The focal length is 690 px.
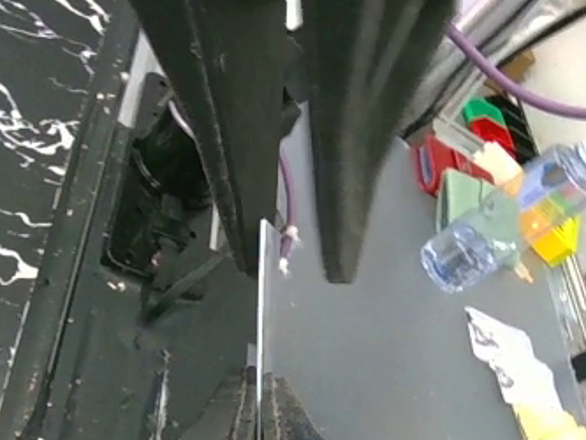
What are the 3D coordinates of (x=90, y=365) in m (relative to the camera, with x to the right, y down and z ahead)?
(-0.113, 0.081, 0.373)

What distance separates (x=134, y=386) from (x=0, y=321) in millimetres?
81

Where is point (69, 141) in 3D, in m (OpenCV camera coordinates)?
(-0.149, -0.052, 0.464)

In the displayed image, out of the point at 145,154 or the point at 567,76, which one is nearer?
the point at 145,154

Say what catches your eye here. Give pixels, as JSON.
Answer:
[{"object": "thin credit card", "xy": [264, 280]}]

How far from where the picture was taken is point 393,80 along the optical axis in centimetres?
17.0

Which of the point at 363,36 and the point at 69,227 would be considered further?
the point at 69,227

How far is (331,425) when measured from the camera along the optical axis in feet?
1.48

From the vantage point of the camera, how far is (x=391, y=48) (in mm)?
157

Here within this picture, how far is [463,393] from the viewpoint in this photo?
0.56m

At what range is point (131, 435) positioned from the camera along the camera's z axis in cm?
36.0

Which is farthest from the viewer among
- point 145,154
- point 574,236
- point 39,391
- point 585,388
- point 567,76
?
point 567,76

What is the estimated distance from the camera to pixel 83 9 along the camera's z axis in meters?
0.56

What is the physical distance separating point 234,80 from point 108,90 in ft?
1.27

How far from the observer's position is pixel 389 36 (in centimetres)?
15.5

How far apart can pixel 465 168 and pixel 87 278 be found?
0.48 metres

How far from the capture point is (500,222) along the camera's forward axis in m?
0.59

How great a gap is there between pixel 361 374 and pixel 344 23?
39.6cm
